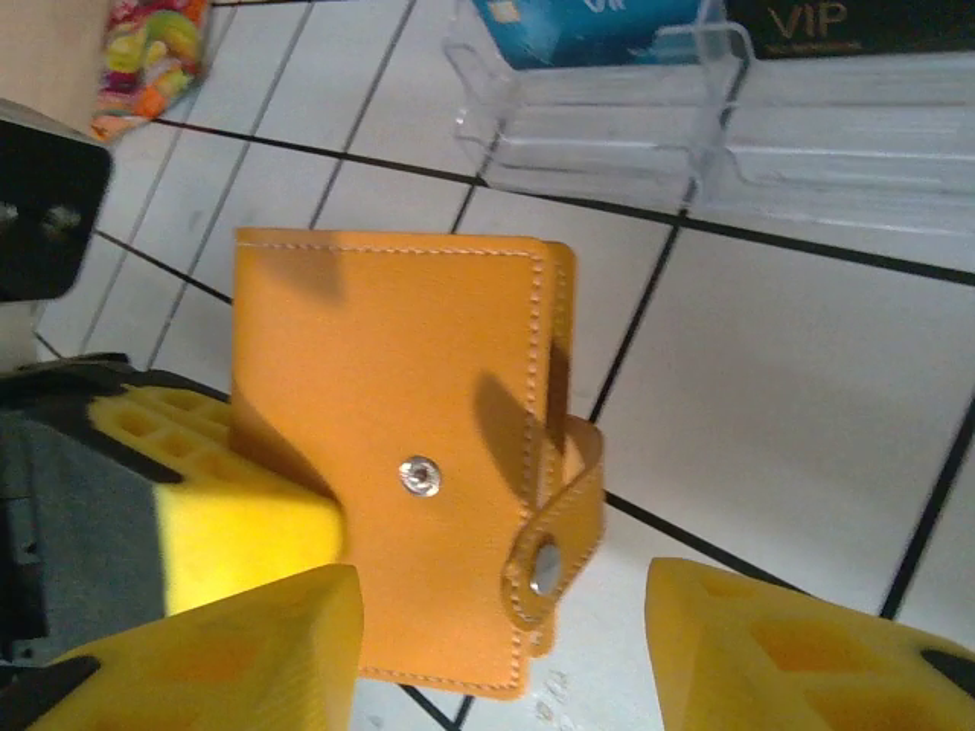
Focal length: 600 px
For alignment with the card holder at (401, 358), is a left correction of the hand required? yes
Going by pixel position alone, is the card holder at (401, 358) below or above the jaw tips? above
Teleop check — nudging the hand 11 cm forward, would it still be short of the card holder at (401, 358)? no
